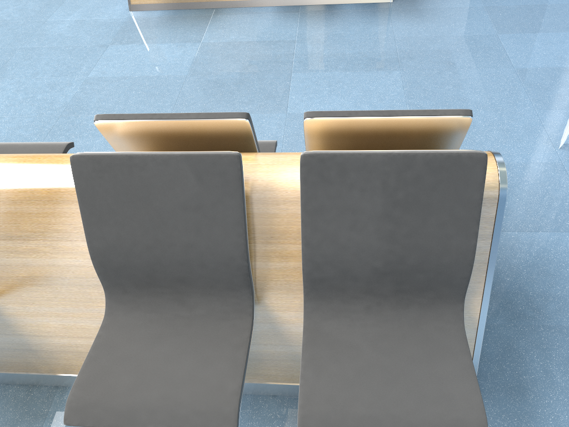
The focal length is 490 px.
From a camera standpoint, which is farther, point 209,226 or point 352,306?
point 352,306

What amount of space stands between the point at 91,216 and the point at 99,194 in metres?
0.08

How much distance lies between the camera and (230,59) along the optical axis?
359cm

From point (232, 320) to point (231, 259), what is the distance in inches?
8.7

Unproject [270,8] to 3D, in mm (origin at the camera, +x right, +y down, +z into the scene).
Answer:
(-116, -1738, 4183)

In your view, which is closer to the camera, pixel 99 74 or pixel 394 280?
pixel 394 280

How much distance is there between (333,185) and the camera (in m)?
1.35

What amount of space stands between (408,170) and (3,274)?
137cm

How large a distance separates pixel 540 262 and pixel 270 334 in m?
1.25

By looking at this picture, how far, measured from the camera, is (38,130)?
122 inches

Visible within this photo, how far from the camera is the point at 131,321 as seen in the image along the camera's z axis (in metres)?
1.59

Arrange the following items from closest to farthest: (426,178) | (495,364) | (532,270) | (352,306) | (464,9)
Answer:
(426,178)
(352,306)
(495,364)
(532,270)
(464,9)

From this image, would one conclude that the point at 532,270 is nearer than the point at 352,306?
No

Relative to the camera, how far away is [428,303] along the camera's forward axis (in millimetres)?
1514

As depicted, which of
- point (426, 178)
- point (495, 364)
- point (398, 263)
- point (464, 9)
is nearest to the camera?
point (426, 178)

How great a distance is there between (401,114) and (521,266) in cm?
109

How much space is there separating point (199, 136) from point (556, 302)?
1547 millimetres

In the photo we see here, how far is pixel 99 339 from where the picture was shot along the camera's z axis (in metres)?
1.55

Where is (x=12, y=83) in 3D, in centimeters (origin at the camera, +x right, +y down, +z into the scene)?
(-196, -94, 355)

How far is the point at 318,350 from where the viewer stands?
147 cm

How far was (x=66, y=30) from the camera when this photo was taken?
4133 mm

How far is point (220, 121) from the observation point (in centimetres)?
149

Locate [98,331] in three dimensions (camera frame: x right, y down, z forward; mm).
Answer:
(-655, 415, 1732)
